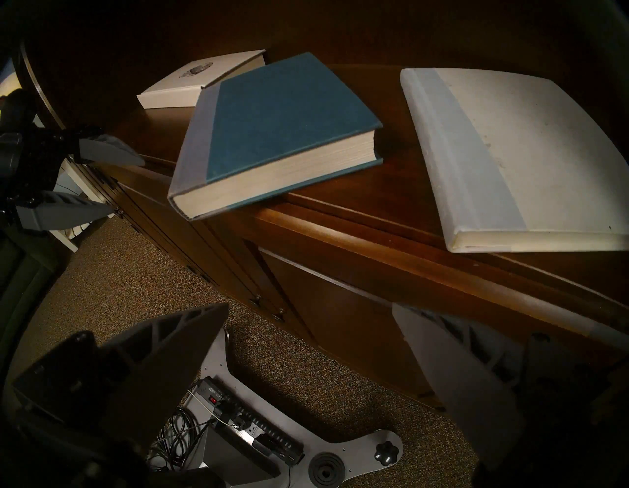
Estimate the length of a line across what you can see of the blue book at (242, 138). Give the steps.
True size ≈ 15.9 cm
Edges: (178, 158), (361, 102)
Size in the image = √((361 - 178)² + (158 - 102)²) = 191 px
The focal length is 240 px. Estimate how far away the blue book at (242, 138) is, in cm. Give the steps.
Distance from the camera = focal length × true size / size in the image = 240 × 15.9 / 191 = 20.0 cm
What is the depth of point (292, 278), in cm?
28.5
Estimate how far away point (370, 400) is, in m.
0.705
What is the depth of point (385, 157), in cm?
18.6
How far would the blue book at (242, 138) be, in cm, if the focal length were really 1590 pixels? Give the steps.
Distance from the camera = focal length × true size / size in the image = 1590 × 15.9 / 191 = 132.4 cm
